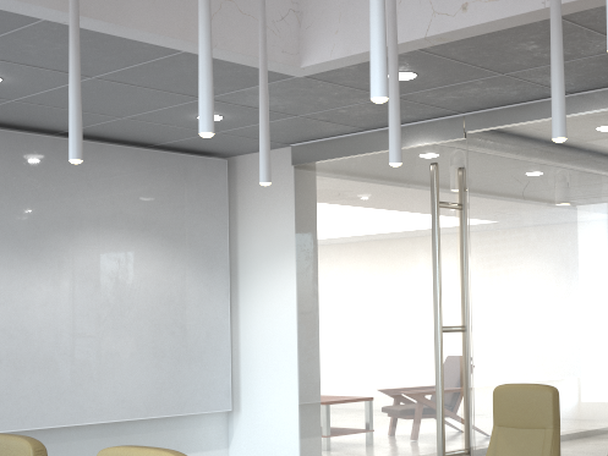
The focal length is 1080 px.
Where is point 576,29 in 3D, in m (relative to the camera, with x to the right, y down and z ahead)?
(1.62, -1.18, 6.46)

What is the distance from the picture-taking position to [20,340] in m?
8.96

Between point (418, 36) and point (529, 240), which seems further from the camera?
point (529, 240)

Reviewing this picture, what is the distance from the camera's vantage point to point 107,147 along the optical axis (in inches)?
384

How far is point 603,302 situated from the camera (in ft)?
26.2

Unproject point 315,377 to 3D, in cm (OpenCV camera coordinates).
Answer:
(10, 138, 997)

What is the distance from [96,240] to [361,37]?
370 centimetres

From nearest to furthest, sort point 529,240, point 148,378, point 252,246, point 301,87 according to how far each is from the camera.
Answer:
point 301,87, point 529,240, point 148,378, point 252,246

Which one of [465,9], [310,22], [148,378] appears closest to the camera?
[465,9]

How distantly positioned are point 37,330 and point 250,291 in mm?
2335

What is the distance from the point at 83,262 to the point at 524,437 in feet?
15.1

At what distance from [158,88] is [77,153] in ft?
7.95

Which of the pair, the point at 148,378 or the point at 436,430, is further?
the point at 148,378

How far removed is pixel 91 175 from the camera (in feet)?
31.5

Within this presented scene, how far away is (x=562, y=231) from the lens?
8.26m

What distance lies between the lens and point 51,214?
30.5ft

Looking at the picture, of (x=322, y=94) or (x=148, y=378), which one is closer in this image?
(x=322, y=94)

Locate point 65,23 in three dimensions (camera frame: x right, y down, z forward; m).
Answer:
(-1.33, -1.14, 6.17)

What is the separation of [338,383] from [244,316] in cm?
142

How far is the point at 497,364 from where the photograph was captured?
8.60 meters

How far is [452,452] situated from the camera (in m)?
8.80

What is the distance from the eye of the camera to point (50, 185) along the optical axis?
930 centimetres

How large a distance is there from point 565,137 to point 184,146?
5714mm
